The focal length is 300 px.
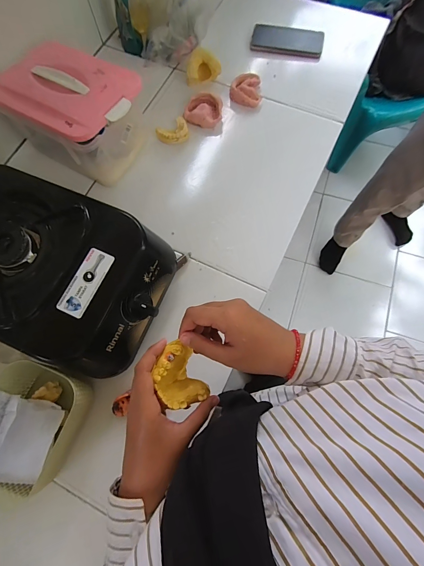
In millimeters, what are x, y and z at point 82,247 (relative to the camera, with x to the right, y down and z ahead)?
(-187, -52, 431)

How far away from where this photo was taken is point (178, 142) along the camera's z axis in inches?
23.70

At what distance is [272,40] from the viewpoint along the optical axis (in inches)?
26.83

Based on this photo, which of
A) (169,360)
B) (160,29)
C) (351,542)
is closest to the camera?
(351,542)

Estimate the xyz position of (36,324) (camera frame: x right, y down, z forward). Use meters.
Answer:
(-0.237, 0.056, 0.403)

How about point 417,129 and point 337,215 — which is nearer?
point 417,129

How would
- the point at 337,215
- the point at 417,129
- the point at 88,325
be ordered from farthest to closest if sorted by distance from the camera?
1. the point at 337,215
2. the point at 417,129
3. the point at 88,325

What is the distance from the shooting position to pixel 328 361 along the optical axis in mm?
297

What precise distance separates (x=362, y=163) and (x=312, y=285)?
64.3 centimetres

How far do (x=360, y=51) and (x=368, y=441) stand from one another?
80.2 centimetres

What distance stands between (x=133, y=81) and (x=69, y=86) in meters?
0.103

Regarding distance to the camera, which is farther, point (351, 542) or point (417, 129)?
point (417, 129)

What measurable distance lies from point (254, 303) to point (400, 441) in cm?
34.0

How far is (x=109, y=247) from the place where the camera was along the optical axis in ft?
1.424

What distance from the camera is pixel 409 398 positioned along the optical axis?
21.2cm

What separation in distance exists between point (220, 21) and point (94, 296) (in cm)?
62.8

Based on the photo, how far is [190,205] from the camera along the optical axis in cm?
63.0

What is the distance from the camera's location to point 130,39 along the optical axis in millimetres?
659

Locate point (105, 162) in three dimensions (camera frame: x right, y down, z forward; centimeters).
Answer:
(-19.0, -21.3, 52.9)

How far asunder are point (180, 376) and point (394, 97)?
1520 mm

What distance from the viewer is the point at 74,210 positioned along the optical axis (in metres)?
0.449

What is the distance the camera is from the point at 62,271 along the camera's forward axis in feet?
1.371

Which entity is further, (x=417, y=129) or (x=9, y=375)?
(x=417, y=129)
